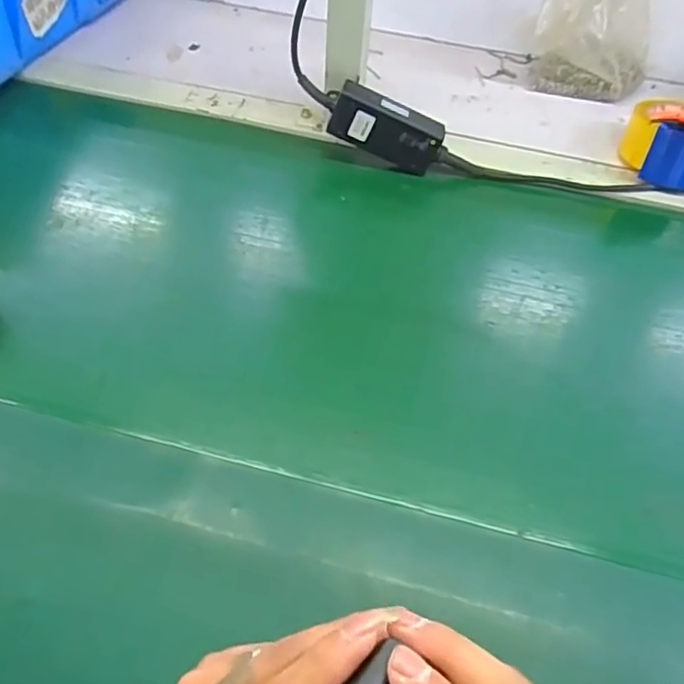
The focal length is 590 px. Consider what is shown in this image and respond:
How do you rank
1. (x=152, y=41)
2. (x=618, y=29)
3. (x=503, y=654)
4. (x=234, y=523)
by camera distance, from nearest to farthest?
(x=503, y=654) < (x=234, y=523) < (x=618, y=29) < (x=152, y=41)

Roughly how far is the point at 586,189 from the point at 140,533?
1.814ft

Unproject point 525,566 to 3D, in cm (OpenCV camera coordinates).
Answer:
(11.9, 14.5, 38.4)

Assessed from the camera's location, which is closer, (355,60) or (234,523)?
(234,523)

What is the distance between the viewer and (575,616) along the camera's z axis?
0.365 m

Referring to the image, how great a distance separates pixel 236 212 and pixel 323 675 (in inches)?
24.12

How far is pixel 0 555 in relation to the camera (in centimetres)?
36.1

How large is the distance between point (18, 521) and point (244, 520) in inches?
5.45

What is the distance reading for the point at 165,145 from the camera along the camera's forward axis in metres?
0.748

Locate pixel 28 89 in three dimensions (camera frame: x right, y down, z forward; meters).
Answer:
(-0.376, -0.303, 0.713)

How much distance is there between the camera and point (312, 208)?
71.7cm

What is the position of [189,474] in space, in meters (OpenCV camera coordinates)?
(-0.103, 0.090, 0.402)

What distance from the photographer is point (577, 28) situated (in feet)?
2.270

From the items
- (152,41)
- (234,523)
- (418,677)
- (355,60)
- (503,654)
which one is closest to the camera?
(418,677)

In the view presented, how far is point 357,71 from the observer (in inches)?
24.25

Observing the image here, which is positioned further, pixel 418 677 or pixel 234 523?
pixel 234 523

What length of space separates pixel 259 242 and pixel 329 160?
0.129 m

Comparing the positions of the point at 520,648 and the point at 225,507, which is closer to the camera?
the point at 520,648

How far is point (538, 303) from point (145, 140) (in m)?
0.519

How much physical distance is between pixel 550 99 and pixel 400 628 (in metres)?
0.715

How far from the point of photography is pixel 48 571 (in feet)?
1.196

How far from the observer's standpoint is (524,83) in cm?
77.8

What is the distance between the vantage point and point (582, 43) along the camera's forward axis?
70.8cm
